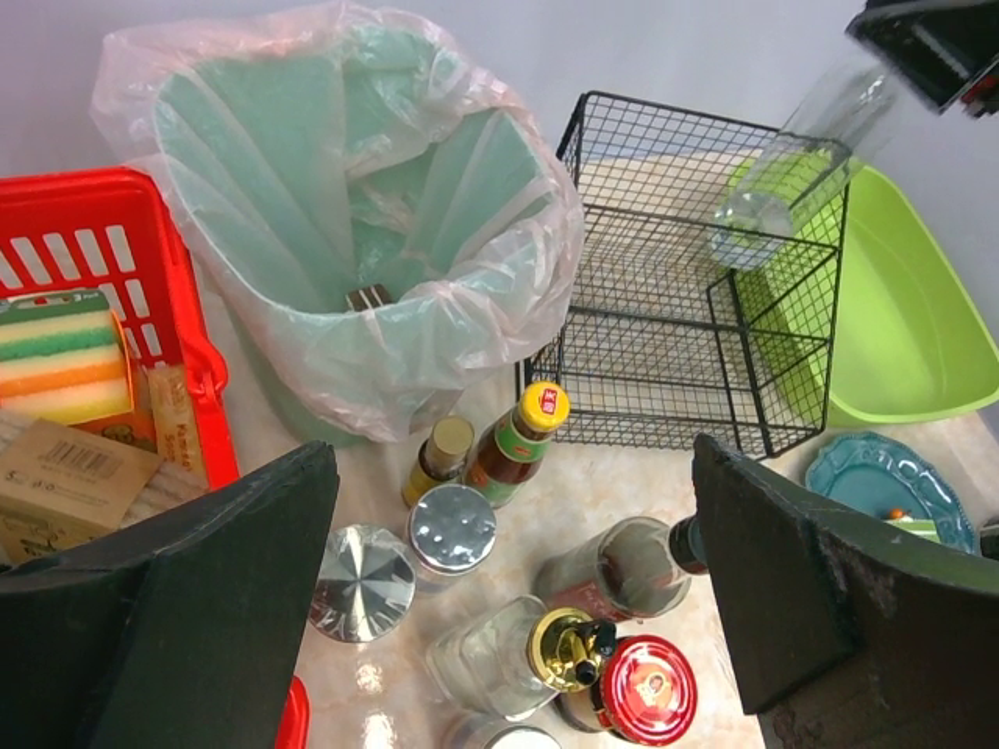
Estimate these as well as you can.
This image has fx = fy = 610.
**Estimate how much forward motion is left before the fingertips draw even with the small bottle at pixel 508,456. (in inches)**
6 in.

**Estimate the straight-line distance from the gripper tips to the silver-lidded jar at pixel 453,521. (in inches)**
10 in.

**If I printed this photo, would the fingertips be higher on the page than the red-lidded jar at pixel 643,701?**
Yes.

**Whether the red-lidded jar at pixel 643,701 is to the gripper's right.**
Yes.

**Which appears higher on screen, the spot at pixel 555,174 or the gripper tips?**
The spot at pixel 555,174.

